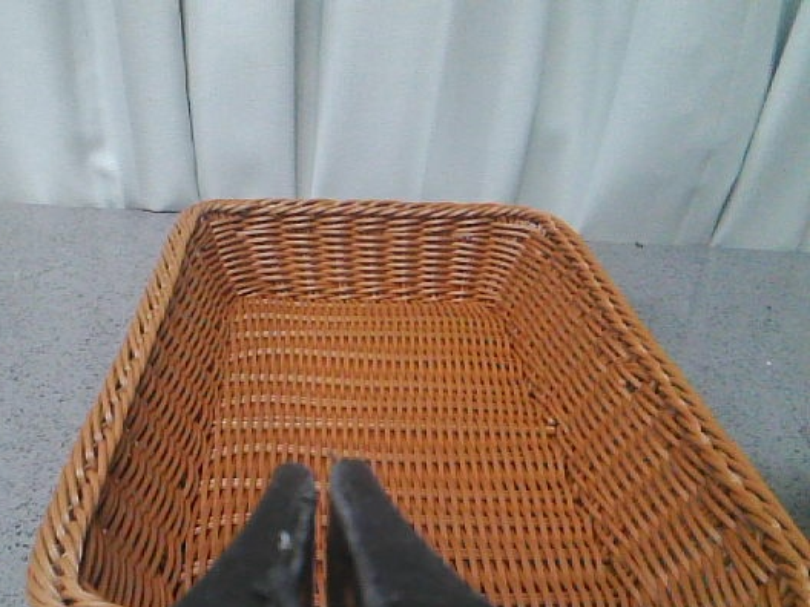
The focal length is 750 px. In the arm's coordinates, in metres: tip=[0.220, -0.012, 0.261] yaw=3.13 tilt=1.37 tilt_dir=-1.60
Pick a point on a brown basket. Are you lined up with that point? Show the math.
Brown basket: at (453, 345)
Where the gripper would land, going straight down: below the image
Offset right in the image ≈ 0.095 m
Offset up in the image ≈ 0.291 m
Image right, in the arm's axes = (cos(yaw), sin(yaw)) = (cos(3.13), sin(3.13)) = (-1.000, 0.012)
Image up, in the arm's axes = (-sin(yaw), cos(yaw)) = (-0.012, -1.000)
Move = offset right × image right + offset up × image up = 0.095 × (-1.000, 0.012) + 0.291 × (-0.012, -1.000) = (-0.098, -0.290) m
New position = tip + move = (0.220, -0.012) + (-0.098, -0.290) = (0.122, -0.302) m
Distance to move = √((-0.098)² + (-0.290)²) = 0.306 m
Lined up (within 0.02 m)? 0.306 ≥ 0.02, so no
